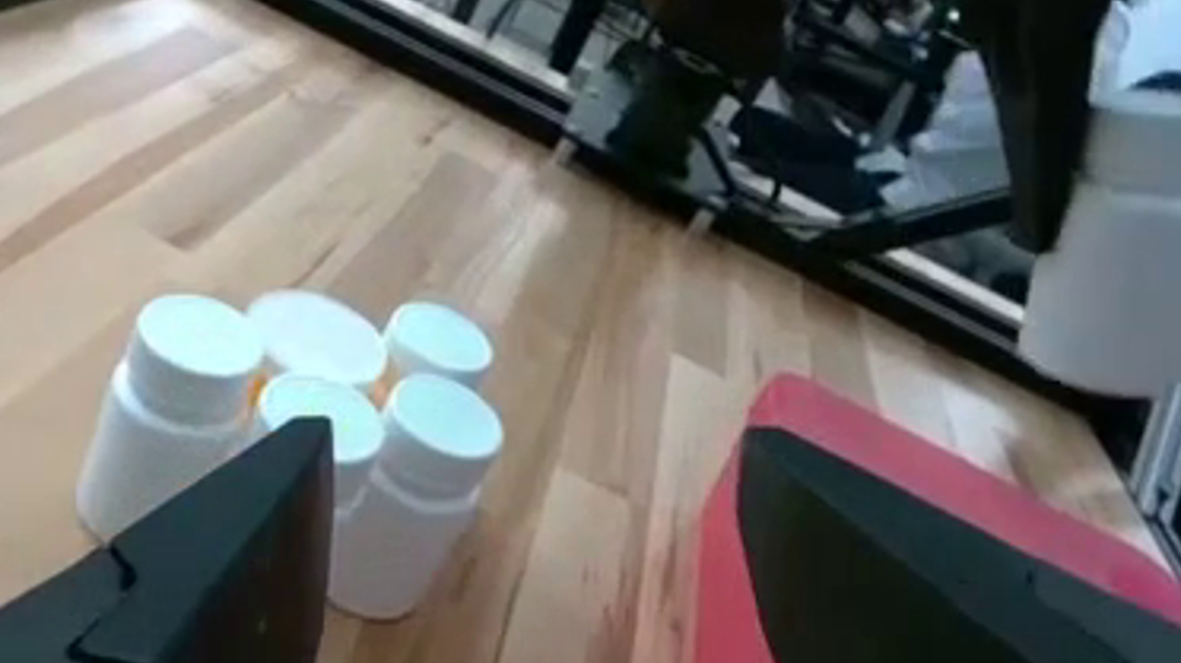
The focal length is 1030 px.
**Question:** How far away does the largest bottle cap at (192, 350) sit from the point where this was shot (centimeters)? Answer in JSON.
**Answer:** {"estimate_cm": 28}

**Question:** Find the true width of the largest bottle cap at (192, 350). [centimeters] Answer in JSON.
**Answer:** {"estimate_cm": 3}

